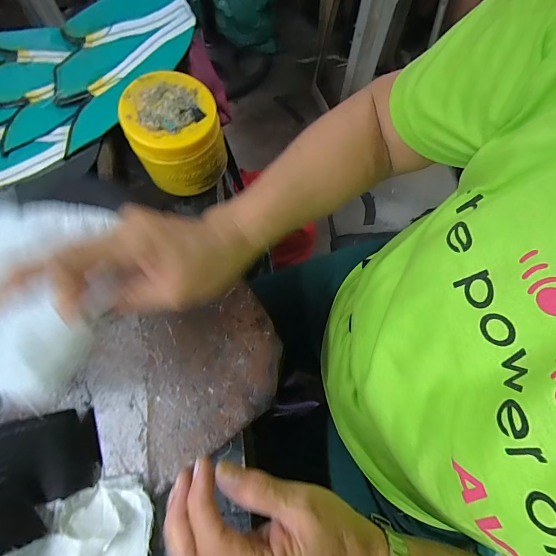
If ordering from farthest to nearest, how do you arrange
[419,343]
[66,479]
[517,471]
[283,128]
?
[283,128] > [66,479] > [419,343] > [517,471]

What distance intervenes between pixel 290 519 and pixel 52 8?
1.734 meters

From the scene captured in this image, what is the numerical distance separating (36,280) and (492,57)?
283 millimetres

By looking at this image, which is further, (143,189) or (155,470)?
(143,189)

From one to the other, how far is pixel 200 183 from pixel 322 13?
147.8 centimetres

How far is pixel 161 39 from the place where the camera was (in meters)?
0.397

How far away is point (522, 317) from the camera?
7.29 inches

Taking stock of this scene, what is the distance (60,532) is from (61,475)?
0.131ft

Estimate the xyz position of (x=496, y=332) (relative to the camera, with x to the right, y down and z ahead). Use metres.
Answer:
(0.130, 0.032, 0.199)

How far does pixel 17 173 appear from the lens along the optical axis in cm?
39.5

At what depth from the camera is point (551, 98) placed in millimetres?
161

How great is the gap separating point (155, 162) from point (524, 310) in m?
0.334

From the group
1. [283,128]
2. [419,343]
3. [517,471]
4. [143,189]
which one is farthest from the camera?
[283,128]

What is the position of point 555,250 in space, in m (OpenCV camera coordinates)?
(0.139, -0.014, 0.167)

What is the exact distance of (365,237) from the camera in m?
0.626

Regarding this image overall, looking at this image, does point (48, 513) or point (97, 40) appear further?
point (97, 40)

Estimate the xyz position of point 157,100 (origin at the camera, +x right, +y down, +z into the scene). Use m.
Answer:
(-0.119, -0.175, 0.328)

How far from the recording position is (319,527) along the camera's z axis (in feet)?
0.679

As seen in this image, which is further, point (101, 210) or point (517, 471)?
point (101, 210)

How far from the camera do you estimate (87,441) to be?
0.301 m

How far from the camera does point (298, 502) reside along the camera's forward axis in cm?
21.1

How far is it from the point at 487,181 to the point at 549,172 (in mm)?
41

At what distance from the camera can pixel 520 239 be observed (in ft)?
0.594
